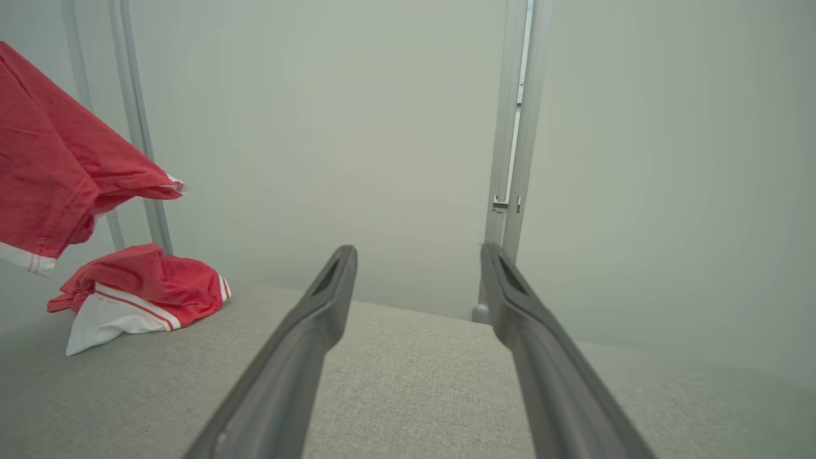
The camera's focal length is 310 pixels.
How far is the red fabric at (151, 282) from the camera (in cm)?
41.3
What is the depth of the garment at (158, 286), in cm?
40.9
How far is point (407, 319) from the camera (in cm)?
46.4
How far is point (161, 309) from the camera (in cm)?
41.9
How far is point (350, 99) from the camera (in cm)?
70.1
